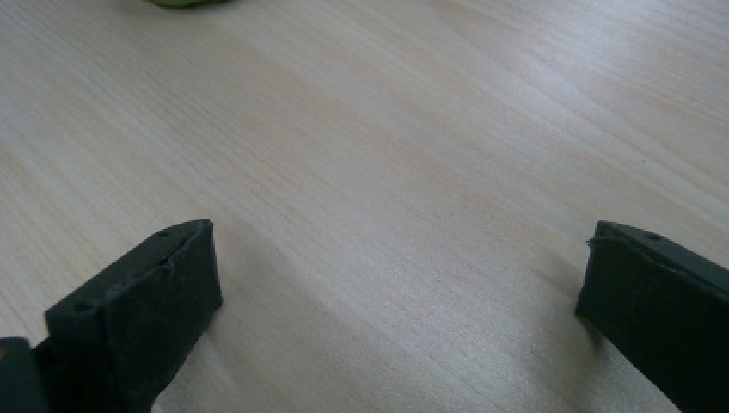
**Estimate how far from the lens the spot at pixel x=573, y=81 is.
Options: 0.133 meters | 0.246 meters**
0.133 meters

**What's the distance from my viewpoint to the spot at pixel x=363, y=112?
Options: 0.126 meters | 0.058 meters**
0.126 meters

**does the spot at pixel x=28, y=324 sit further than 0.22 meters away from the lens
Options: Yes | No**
No

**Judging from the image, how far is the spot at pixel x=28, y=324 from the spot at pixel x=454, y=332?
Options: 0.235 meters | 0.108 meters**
0.108 meters

